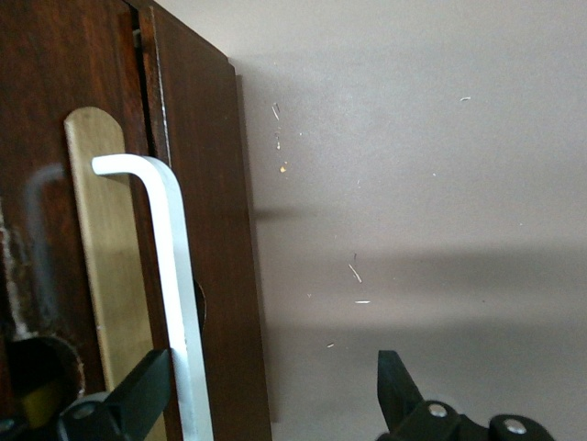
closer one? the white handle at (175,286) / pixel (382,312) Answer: the white handle at (175,286)
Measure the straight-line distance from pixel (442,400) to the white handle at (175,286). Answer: 24.0 cm
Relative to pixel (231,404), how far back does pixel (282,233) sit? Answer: 5.5 cm
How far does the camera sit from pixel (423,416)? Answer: 10.1 cm
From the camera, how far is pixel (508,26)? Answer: 23.3 cm
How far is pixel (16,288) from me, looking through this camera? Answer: 11.1 cm
